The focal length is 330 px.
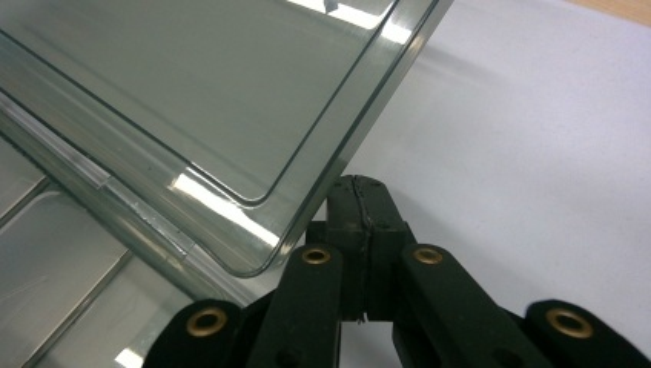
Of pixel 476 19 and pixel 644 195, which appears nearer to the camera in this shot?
pixel 644 195

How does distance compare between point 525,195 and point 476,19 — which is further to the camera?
point 476,19

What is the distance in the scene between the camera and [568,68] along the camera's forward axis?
0.430ft

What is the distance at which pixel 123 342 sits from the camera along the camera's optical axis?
0.337 feet

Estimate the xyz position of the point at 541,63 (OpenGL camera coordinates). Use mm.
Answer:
(87, 48, -133)

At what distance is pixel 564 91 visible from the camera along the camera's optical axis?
0.418 ft

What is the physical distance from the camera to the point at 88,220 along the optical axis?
4.12 inches

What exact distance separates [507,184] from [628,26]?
9.1cm

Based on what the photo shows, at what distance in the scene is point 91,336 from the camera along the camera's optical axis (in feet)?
0.341

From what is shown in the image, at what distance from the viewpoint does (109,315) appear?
0.106 m

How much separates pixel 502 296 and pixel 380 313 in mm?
49

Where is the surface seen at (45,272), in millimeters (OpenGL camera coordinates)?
(-96, -30, -113)

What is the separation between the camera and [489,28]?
14.2 cm

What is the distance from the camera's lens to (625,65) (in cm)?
12.9

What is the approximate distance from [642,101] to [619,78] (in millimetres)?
12

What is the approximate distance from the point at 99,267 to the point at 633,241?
174mm

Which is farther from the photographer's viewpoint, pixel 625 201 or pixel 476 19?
pixel 476 19

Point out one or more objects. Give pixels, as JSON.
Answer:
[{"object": "lid", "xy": [231, 115]}]
